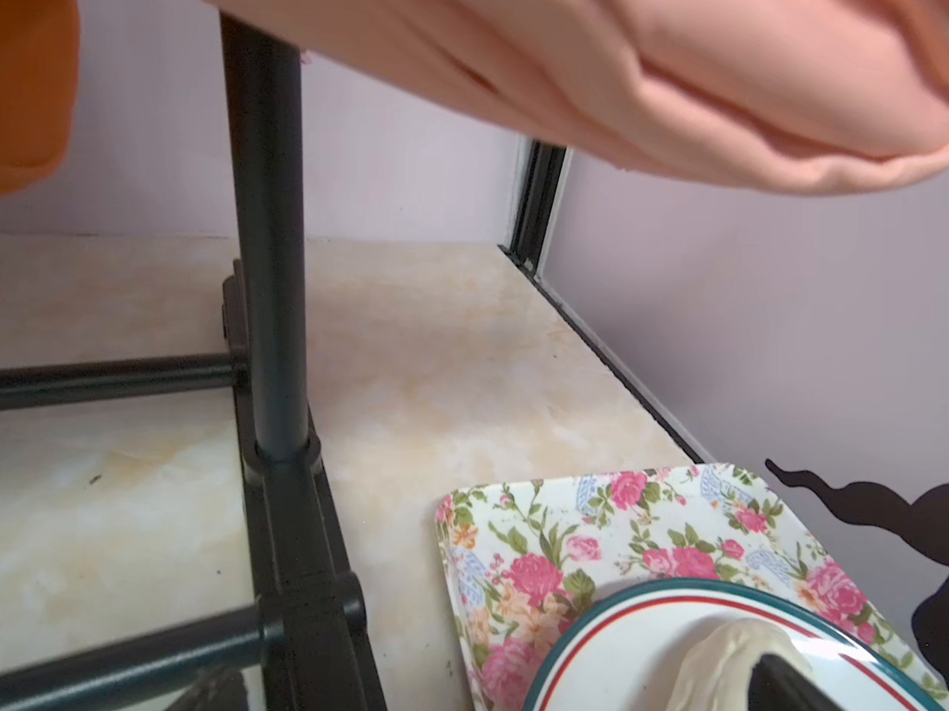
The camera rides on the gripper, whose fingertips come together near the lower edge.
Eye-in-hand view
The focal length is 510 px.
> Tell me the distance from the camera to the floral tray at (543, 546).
27 centimetres.
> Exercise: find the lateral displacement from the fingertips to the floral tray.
Right: 2 centimetres.
